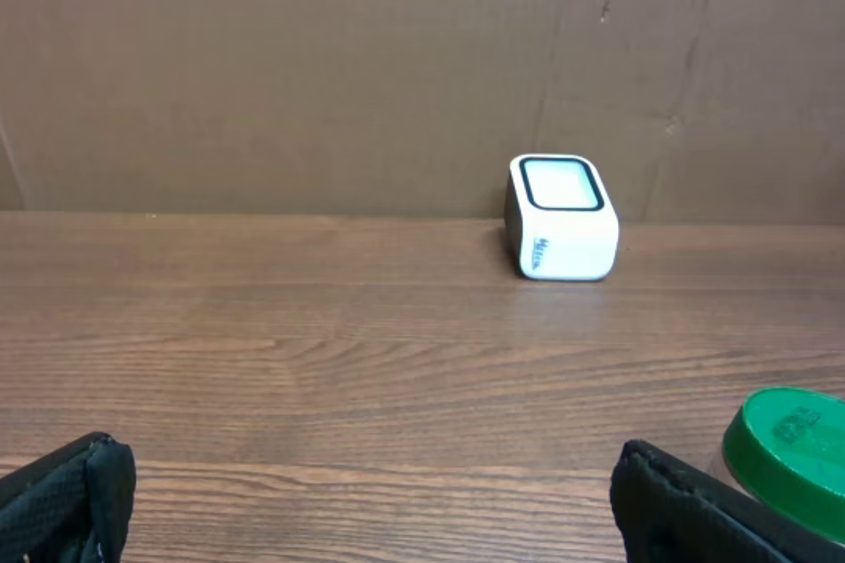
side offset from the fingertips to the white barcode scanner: right: 7 inches
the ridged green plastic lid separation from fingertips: 9 inches
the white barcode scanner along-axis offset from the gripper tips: 15 inches
